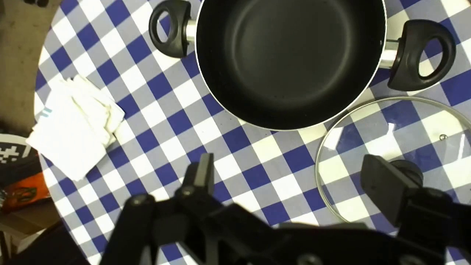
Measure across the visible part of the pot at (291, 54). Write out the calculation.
Actual size ≈ 31.9 cm
Edges: (198, 65), (452, 65)
Size in the image = 452 - 198 = 254 px
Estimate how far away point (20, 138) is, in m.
1.625
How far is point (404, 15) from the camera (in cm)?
40.3
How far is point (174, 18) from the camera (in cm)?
39.2
